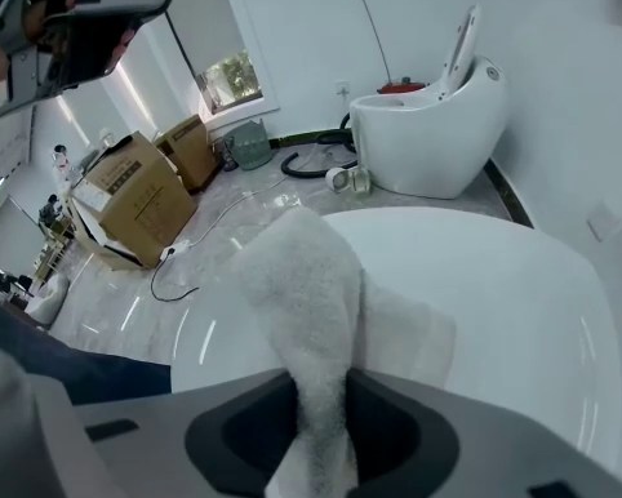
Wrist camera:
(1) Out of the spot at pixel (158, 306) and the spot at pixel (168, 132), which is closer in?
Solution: The spot at pixel (158, 306)
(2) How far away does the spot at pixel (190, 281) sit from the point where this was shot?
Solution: Approx. 88.3 cm
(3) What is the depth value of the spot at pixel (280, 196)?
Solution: Approx. 114.1 cm
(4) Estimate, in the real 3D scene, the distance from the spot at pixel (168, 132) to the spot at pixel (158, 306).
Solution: Approx. 122.3 cm
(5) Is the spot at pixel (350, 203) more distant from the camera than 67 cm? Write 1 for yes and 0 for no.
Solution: 1
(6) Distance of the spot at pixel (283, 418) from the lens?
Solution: Approx. 7.4 cm
